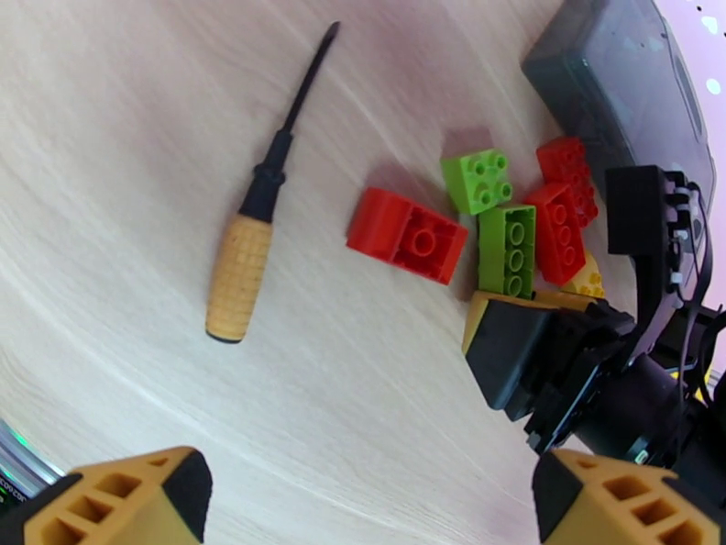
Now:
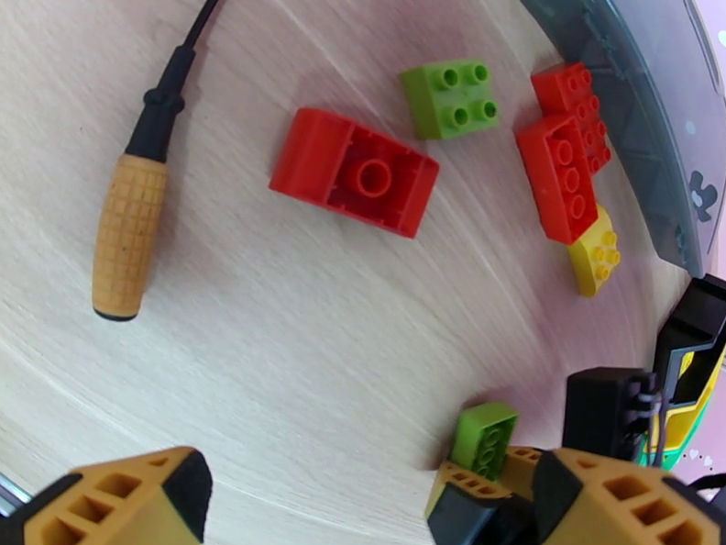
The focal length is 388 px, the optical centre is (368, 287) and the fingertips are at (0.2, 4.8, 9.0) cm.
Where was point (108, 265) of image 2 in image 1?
[229, 302]
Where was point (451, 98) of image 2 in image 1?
[479, 182]
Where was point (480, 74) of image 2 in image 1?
[501, 164]
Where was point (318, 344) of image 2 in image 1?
[371, 363]
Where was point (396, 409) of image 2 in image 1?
[425, 416]
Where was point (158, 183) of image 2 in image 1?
[268, 241]
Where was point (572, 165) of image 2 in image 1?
[565, 224]
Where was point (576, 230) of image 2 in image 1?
[567, 274]
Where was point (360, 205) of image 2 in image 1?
[414, 262]
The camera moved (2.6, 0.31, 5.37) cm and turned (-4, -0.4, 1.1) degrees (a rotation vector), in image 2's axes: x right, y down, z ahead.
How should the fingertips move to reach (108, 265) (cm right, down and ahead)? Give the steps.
In image 1: (229, 302)
Lens distortion: too large to triangulate
Estimated depth ~ 10.2 cm
Right of the camera ~ -8.3 cm
Down from the camera ~ -0.7 cm
Offset = (right, down, depth) - fingertips = (-8.3, -0.7, 10.2) - (0.2, 4.8, 9.0) = (-8.5, -5.5, 1.2) cm
Between the fingers? no
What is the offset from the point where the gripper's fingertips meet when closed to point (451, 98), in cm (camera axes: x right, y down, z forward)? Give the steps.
In image 1: (479, 182)
Lens distortion: too large to triangulate
Estimated depth ~ 13.6 cm
Right of the camera ~ 3.3 cm
Down from the camera ~ -7.5 cm
Offset = (right, down, depth) - fingertips = (3.3, -7.5, 13.6) - (0.2, 4.8, 9.0) = (3.1, -12.3, 4.6) cm
Between the fingers? no
